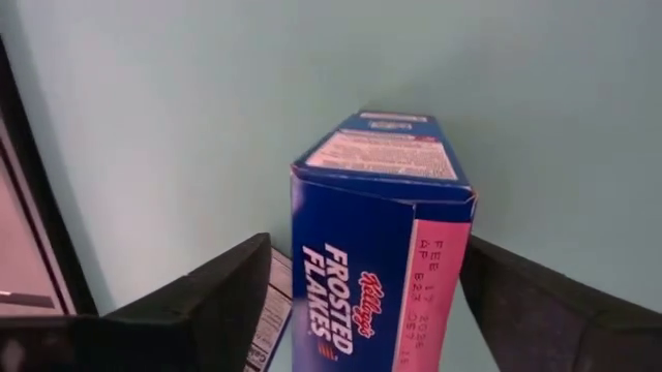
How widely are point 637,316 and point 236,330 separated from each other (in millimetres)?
79

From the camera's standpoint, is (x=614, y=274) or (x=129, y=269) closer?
(x=614, y=274)

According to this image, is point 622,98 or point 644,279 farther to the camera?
point 644,279

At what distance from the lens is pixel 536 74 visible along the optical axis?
16.5 cm

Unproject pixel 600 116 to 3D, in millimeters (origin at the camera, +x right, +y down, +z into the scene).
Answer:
(133, -37, 165)

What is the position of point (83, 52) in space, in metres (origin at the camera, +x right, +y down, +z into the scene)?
(-0.159, -0.088, 0.211)

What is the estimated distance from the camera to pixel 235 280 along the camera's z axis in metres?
0.076

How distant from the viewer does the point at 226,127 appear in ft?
0.682

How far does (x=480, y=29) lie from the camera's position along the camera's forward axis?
0.163 metres

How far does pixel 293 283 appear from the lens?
8.7 centimetres

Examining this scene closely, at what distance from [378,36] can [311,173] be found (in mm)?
126

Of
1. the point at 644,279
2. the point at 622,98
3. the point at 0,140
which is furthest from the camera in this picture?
the point at 0,140

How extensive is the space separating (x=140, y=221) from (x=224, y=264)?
8.00 inches

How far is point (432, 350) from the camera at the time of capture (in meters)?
0.085

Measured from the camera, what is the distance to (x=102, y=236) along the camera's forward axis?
10.22 inches

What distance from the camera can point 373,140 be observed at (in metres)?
0.115

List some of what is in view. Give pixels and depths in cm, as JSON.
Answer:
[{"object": "blue cereal box", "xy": [361, 279], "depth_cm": 8.0}]
